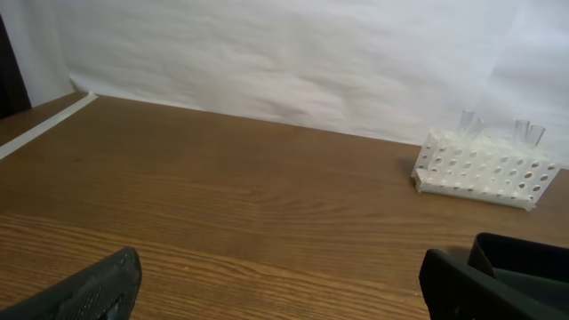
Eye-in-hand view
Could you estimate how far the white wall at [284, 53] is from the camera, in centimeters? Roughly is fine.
57
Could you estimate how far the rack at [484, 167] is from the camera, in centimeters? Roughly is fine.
43
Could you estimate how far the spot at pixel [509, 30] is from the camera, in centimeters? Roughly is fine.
50
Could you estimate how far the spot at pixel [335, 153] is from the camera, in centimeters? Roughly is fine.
55
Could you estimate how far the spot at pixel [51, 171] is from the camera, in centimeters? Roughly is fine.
41
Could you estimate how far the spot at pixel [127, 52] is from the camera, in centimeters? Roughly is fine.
63
